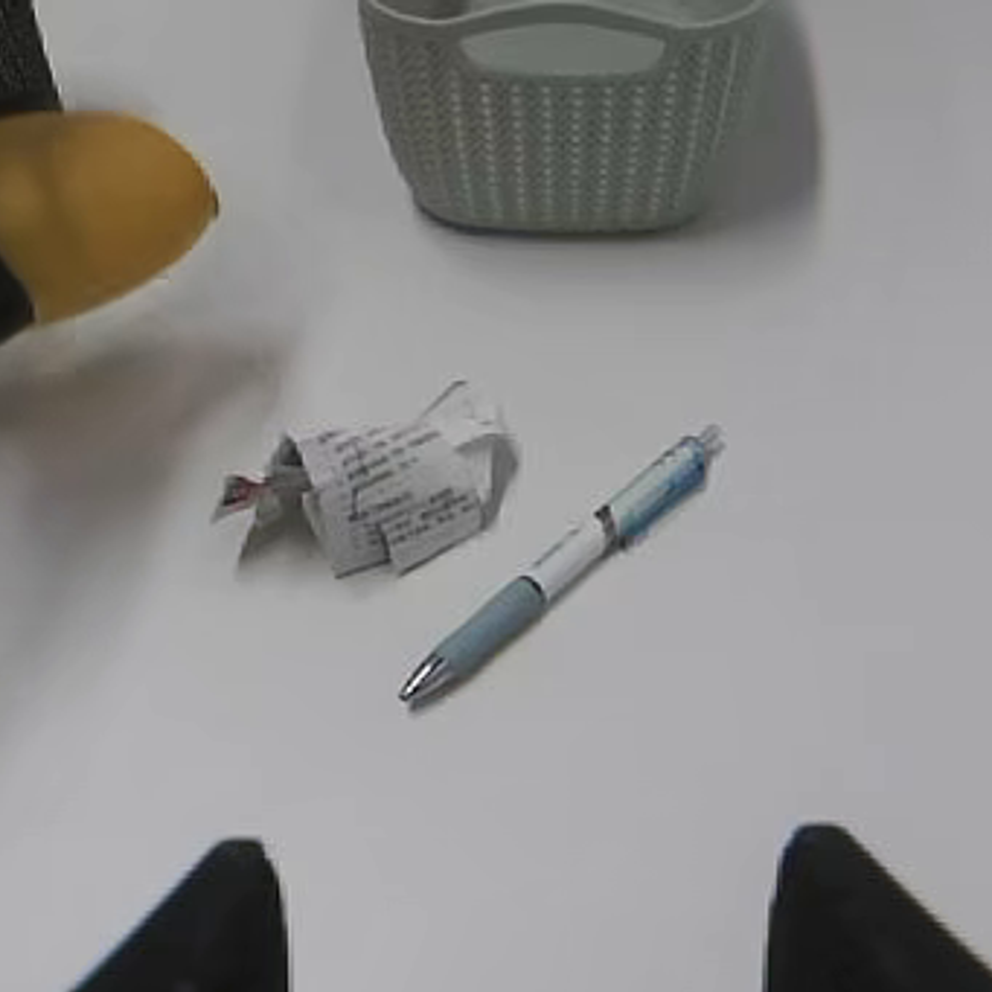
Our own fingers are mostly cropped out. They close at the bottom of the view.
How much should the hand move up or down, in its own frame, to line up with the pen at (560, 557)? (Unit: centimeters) down: 7.9
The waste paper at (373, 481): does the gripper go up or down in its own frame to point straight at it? down
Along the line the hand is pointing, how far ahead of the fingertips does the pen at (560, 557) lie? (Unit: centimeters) 29.9
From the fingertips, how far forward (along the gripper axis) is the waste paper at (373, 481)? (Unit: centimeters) 30.0
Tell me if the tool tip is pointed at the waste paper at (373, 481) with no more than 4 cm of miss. No.
